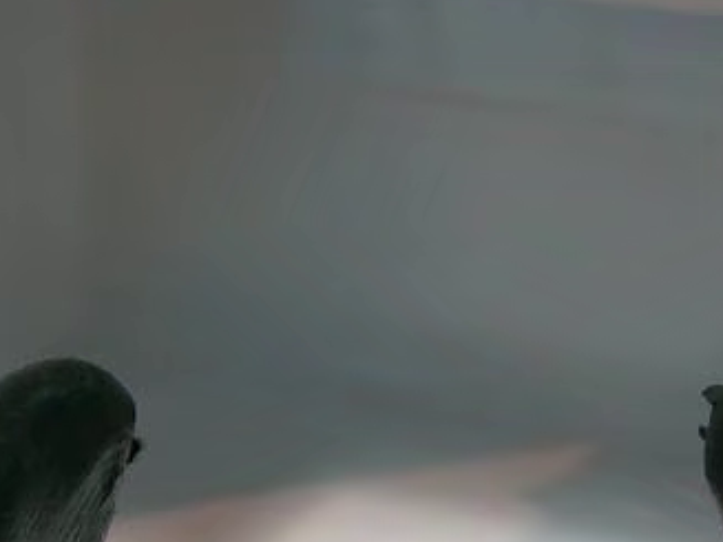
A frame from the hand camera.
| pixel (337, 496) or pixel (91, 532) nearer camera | pixel (91, 532) |
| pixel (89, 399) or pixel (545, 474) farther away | pixel (545, 474) |
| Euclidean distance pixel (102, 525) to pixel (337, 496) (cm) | 24 |
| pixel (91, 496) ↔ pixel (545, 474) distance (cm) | 29 |
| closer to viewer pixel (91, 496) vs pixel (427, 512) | pixel (91, 496) |
